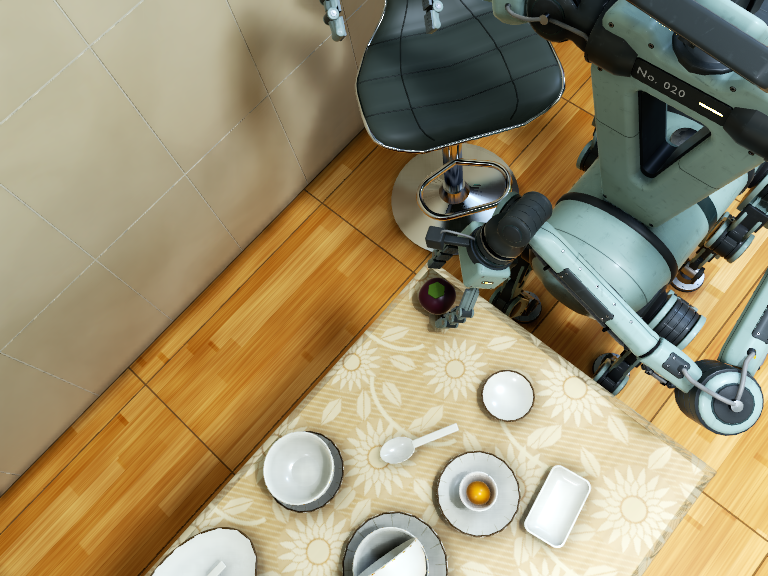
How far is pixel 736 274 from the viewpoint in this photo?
71.49 inches

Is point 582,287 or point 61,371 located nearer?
point 582,287

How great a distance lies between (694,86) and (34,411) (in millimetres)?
1665

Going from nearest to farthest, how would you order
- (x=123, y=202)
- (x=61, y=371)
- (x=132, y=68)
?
1. (x=132, y=68)
2. (x=123, y=202)
3. (x=61, y=371)

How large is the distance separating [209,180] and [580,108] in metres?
1.146

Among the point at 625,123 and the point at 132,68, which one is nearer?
the point at 625,123

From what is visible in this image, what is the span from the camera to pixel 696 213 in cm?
124.3

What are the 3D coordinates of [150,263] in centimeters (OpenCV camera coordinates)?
(-60.2, -6.3, 173.0)

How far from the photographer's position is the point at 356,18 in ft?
5.820

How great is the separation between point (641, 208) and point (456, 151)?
0.651m

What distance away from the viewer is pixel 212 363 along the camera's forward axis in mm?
1908

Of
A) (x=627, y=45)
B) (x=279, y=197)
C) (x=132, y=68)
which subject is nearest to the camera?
(x=627, y=45)

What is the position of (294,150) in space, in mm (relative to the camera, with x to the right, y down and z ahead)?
(-256, -393, 1921)

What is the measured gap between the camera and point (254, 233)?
6.638ft

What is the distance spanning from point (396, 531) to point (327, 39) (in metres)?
1.275

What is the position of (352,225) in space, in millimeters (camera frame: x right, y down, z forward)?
(-95, -188, 2019)

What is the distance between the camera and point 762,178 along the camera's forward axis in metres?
1.338

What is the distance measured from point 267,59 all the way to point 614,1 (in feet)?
3.041

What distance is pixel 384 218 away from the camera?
6.604ft

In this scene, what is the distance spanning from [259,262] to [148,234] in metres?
0.414

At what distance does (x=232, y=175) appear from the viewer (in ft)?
5.811

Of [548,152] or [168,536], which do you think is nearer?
[168,536]

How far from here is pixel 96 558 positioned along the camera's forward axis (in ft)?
5.726
